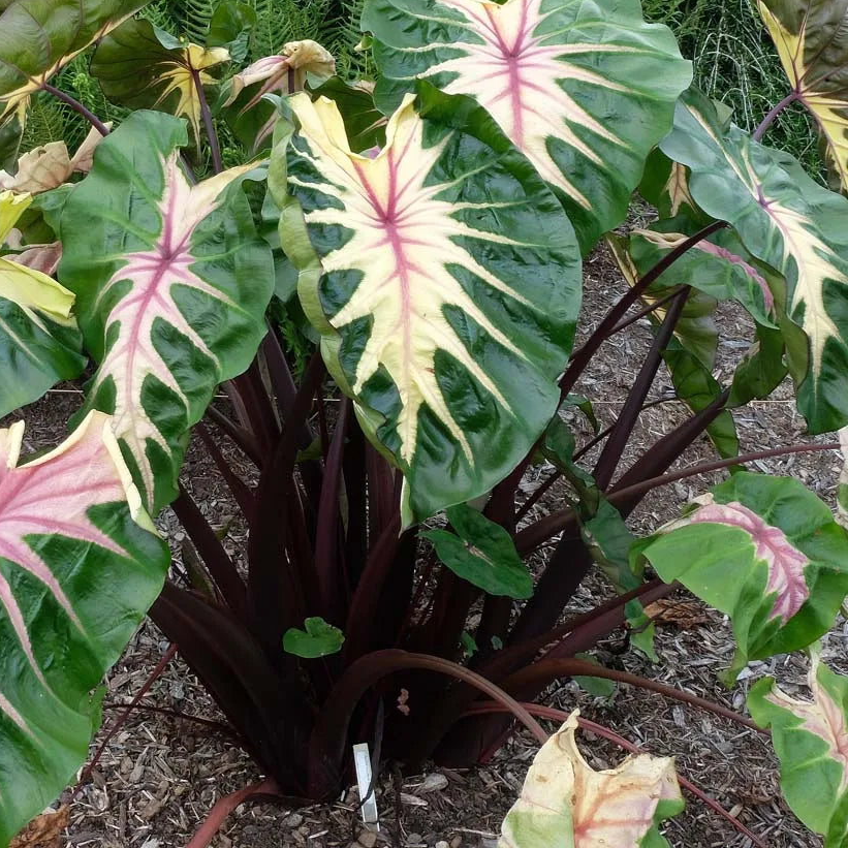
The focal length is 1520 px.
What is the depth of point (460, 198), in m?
1.430
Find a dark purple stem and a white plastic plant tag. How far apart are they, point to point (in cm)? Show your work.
Dark purple stem: pixel (715, 466), depth ≈ 169.7 cm
White plastic plant tag: pixel (366, 786), depth ≈ 174.8 cm
Difference across the image ≈ 53.9 cm
Depth difference = 174.8 − 169.7 = 5.1 cm
Straight-line distance = √(difference across the image² + depth difference²) = √(53.9² + 5.1²) = 54.1 cm
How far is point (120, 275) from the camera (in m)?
1.487
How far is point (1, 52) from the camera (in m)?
1.630
